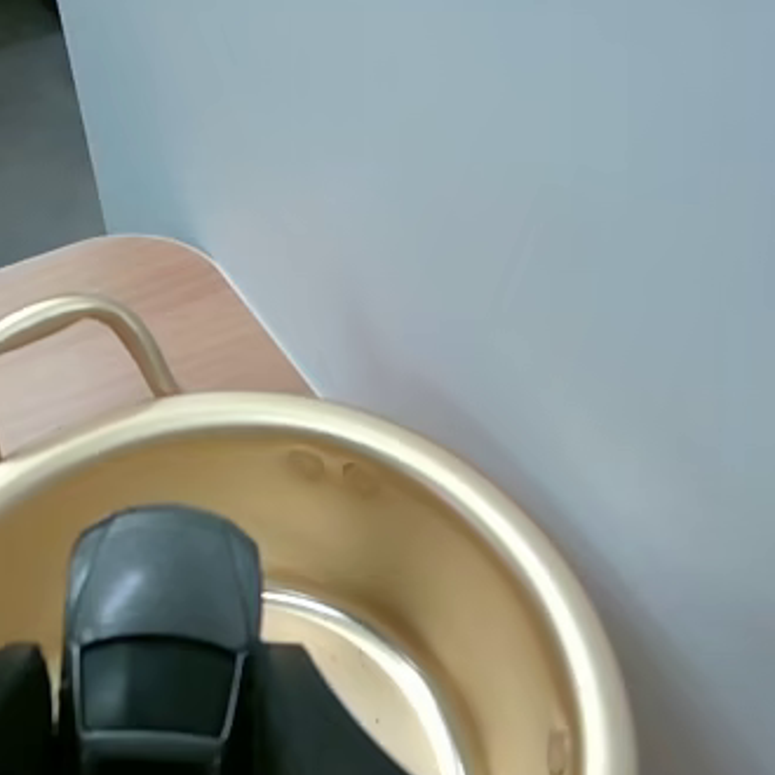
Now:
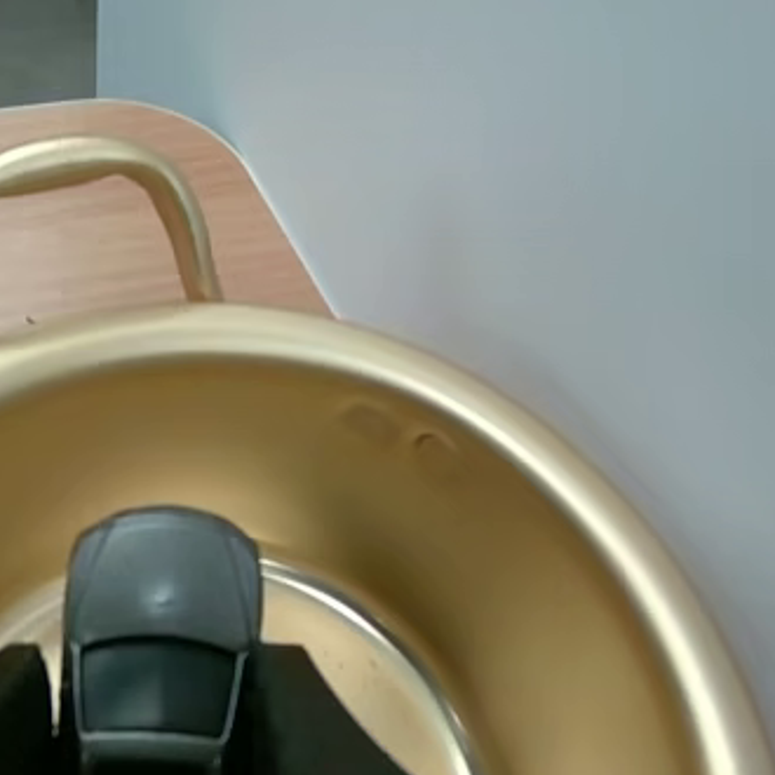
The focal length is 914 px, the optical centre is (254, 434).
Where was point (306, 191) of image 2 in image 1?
[260, 283]
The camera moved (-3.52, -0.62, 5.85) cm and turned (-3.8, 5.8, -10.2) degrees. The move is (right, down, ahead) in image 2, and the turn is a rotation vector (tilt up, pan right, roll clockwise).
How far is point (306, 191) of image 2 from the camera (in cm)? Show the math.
Match in image 1: (260, 283)
Lens distortion: small
With the camera's turn undone = (260, 283) rotated by (3.8, -5.8, 10.2) degrees = (200, 215)
Disparity in x = 200 − 306 = -106 px
Pixels from centre = 200 − 254 = -54 px
Depth = (focal length × move right − pixels from centre × move ahead) / disparity = (914 × (-3.52) − (-54) × 5.85) / (-106) = (-3217.28 − (-315.9)) / (-106) = -2901.38 / (-106) = 27.4 cm
